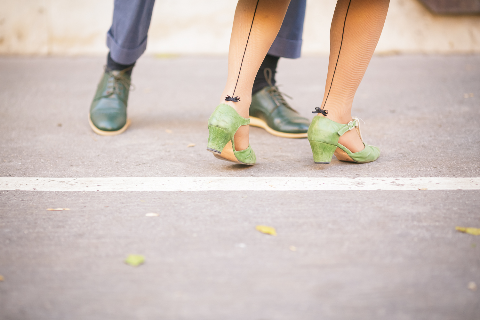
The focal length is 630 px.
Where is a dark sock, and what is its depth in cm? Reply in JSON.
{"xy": [260, 75], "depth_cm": 208.6}
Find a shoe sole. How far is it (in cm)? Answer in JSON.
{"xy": [273, 132], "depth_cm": 201.5}
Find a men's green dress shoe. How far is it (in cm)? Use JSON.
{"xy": [110, 103], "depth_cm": 203.5}
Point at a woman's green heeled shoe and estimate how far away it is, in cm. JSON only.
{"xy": [331, 144], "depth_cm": 165.1}
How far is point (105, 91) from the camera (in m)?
2.064
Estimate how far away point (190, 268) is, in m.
1.307
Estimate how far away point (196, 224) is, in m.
1.428
